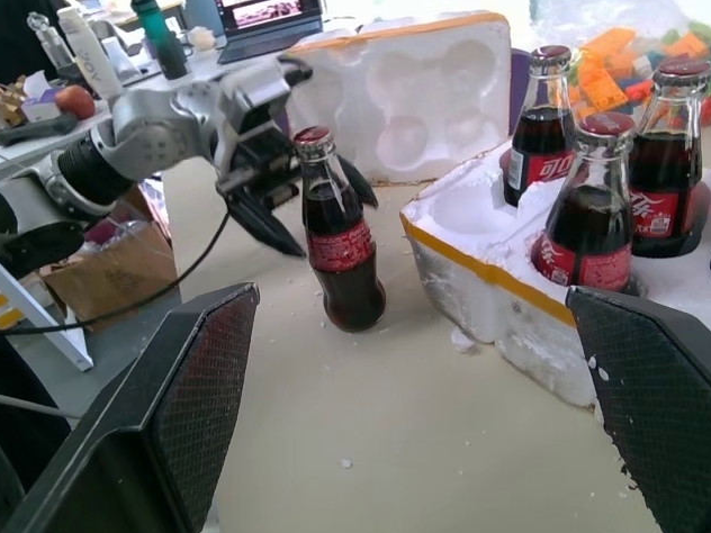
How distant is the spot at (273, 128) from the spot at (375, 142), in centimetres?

20.3 centimetres

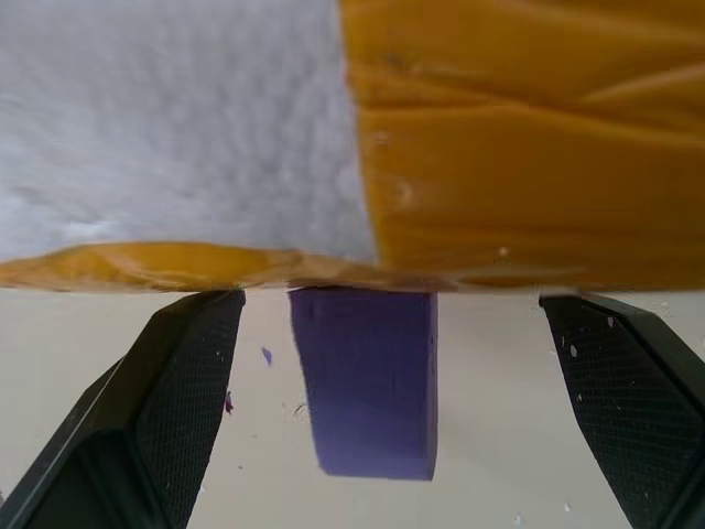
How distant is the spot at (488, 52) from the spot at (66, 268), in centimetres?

6.2 centimetres

